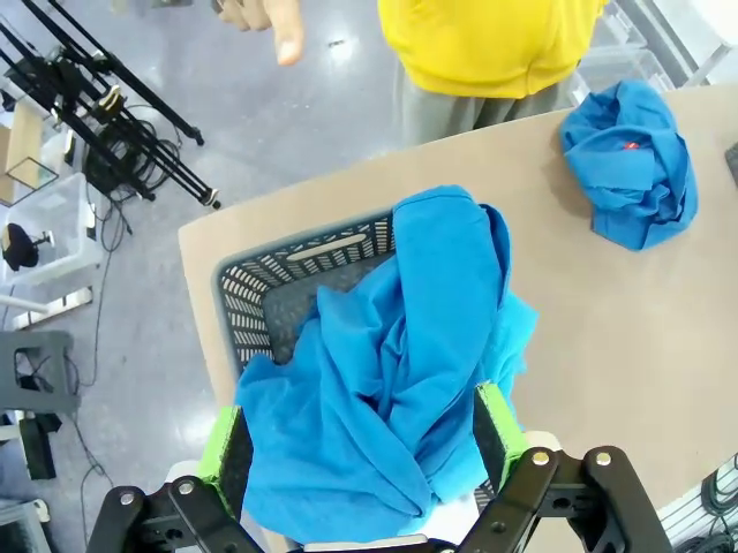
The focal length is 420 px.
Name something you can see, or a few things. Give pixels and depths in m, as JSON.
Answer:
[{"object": "blue garment", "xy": [392, 380], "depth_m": 0.295}]

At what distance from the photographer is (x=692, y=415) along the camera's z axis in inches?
17.40

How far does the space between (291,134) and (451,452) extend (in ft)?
4.73

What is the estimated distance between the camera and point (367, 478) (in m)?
0.25

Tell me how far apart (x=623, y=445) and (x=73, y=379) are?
1832 millimetres

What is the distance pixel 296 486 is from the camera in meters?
0.26

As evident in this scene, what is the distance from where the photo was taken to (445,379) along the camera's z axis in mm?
275

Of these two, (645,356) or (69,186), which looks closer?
(645,356)

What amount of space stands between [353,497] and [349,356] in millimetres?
99

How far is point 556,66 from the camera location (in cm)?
59.6

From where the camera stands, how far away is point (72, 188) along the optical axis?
1.44 metres

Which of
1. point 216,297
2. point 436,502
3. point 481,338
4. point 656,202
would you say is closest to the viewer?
point 481,338

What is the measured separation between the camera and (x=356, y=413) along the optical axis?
0.895 ft

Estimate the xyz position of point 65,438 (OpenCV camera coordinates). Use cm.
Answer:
(-128.7, 67.7, 135.0)

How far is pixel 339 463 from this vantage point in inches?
10.31

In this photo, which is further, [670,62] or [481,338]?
[670,62]

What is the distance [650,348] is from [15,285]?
2.32m

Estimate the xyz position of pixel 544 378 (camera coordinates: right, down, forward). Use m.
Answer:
(0.216, 0.121, 0.469)
